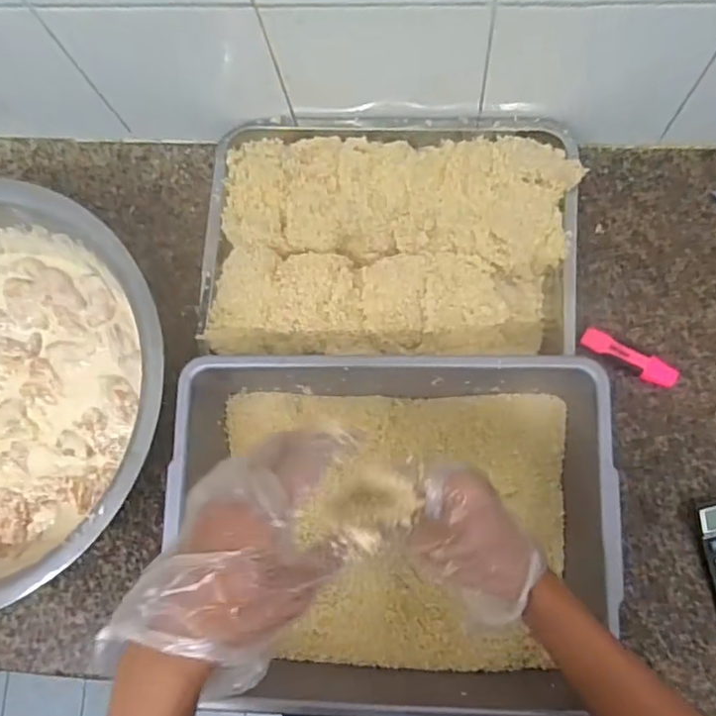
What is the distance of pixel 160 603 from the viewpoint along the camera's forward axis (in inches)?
12.47

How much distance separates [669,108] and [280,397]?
505 mm

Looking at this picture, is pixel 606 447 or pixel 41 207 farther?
pixel 41 207

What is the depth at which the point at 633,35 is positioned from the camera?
0.621 metres

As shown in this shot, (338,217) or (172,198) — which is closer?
(338,217)

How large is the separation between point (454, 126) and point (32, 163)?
50.7cm

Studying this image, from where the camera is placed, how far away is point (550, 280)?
0.654 meters

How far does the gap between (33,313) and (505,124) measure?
0.545 m

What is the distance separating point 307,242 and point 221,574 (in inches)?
16.62

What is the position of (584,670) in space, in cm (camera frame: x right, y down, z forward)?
(15.9, 21.9, 40.1)

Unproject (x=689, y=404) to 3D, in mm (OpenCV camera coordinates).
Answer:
(350, 50, 626)

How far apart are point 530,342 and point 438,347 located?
0.341 feet

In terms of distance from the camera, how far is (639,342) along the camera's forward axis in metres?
0.642

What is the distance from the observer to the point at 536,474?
0.593 metres

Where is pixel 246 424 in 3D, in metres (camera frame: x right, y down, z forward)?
(-0.112, 0.069, 0.615)

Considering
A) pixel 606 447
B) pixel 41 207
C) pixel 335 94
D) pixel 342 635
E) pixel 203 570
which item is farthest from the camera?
pixel 335 94

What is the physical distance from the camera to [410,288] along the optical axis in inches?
24.85

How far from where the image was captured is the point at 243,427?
0.614 meters

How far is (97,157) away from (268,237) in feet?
0.862

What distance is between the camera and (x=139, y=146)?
2.487 ft

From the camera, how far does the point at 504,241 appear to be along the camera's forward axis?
0.627 m

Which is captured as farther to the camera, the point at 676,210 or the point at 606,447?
the point at 676,210

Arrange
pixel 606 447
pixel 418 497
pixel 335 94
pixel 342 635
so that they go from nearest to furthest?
pixel 418 497 < pixel 606 447 < pixel 342 635 < pixel 335 94
